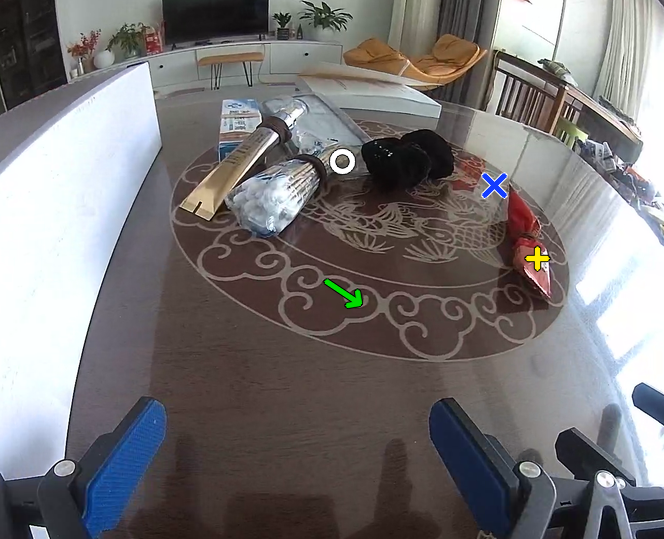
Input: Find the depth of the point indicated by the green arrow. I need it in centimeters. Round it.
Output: 17
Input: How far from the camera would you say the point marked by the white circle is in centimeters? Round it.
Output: 25
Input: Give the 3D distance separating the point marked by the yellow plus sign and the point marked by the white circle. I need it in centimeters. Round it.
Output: 16
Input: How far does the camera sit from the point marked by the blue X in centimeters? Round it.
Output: 32
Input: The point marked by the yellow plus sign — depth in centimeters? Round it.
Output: 19
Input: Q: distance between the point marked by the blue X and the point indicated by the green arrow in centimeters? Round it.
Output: 25
